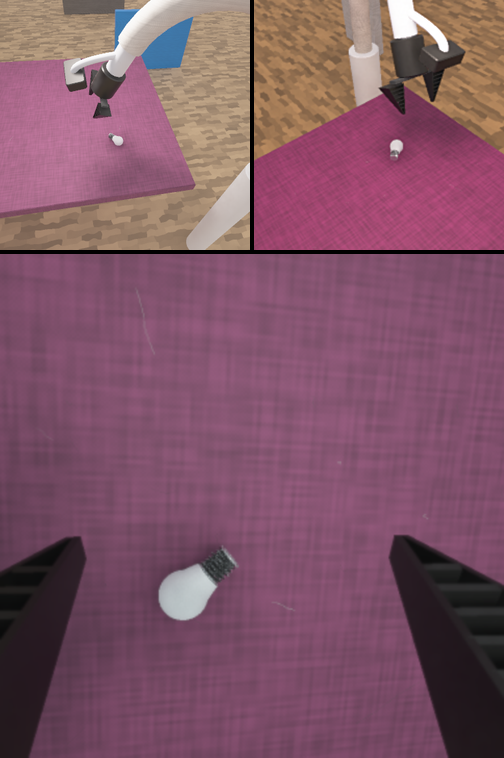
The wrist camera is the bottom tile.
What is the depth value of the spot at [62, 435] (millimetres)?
About 244 mm from the camera.
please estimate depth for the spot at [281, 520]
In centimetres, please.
The depth is 28.0 cm.
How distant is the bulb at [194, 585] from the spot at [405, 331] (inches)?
7.7 in
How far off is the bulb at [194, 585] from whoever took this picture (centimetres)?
That's 25.0 cm.
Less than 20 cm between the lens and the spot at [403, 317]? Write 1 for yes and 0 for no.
0
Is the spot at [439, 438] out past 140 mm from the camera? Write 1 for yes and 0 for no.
1
